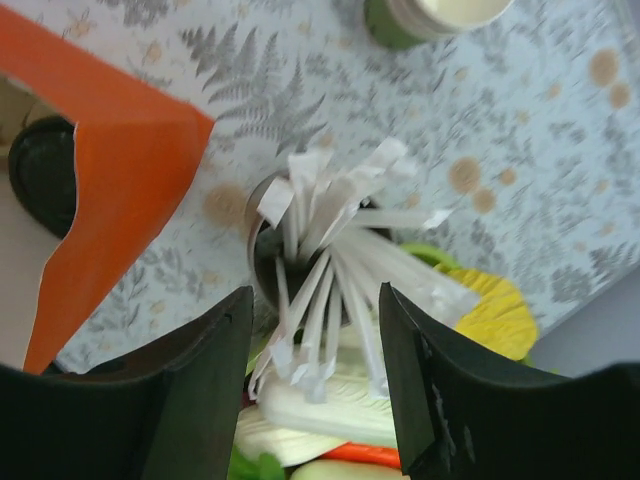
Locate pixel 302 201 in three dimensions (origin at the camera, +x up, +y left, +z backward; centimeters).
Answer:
(2.5, 1.0, -22.8)

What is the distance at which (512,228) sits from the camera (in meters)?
0.47

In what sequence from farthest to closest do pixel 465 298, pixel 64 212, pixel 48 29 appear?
1. pixel 48 29
2. pixel 64 212
3. pixel 465 298

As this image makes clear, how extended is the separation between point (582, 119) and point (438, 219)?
1.122 feet

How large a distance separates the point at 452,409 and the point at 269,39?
0.38 m

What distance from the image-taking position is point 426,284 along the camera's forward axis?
0.24 m

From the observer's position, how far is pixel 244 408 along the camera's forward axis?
0.36 metres

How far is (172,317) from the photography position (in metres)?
0.42

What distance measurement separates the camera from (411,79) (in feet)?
1.33

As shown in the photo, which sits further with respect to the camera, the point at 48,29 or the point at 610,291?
the point at 610,291

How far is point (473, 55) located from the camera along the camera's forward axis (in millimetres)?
413

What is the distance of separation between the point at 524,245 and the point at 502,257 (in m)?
0.03

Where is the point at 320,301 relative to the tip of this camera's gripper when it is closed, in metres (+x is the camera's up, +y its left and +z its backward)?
(-0.021, -0.001, -0.131)

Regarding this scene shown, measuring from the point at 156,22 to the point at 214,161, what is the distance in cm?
13.1

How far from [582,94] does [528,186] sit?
0.390 feet

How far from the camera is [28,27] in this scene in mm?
319

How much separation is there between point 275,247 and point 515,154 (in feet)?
0.99

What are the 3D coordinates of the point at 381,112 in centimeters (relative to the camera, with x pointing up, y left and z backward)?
(13.7, -6.4, -40.8)

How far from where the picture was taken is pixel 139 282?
402mm

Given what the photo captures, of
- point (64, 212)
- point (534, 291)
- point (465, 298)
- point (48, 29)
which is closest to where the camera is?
point (465, 298)

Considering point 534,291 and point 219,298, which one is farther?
point 534,291

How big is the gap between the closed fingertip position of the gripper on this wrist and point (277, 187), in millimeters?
86

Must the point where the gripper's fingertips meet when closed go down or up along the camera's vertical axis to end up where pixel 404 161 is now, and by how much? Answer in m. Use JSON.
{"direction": "up", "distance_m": 0.063}

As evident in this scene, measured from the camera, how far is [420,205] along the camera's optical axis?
0.44 metres

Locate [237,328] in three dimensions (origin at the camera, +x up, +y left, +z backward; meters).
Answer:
(-0.025, 0.025, -0.117)

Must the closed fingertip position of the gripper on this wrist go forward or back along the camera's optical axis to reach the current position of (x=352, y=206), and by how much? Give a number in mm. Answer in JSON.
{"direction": "forward", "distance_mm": 66}
